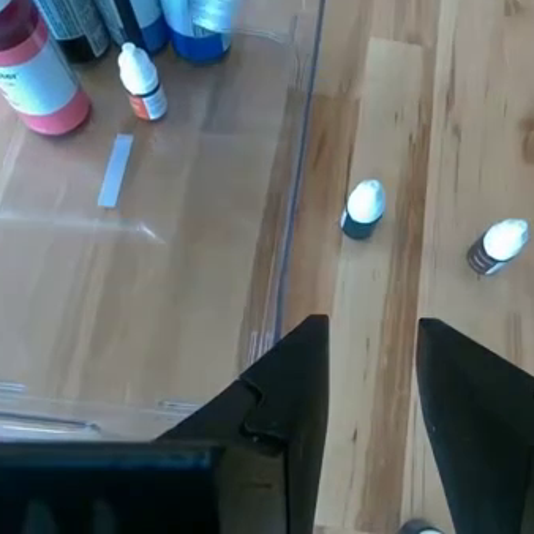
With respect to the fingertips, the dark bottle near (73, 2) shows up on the left side of the frame.
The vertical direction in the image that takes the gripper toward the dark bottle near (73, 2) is up.
